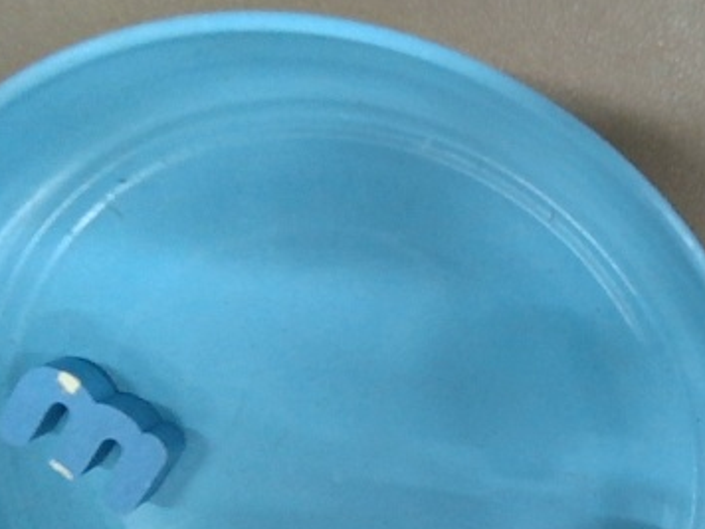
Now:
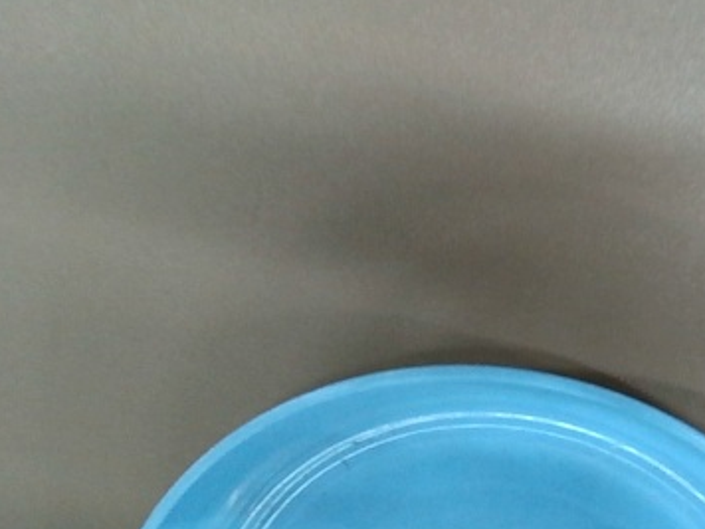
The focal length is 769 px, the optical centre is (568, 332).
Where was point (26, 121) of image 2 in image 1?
out of view
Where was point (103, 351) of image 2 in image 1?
out of view
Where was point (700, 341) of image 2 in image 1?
[515, 6]
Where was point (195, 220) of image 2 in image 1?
out of view
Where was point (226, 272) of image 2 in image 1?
out of view
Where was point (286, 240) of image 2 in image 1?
out of view
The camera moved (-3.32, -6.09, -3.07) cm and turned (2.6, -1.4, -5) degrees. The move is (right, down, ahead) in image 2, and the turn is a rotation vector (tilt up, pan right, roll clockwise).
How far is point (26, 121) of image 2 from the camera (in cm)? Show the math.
Match in image 1: out of view, so can't triangulate
Depth ≈ 19.0 cm
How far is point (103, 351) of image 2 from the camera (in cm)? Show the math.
Match in image 1: out of view, so can't triangulate
Depth ≈ 20.1 cm
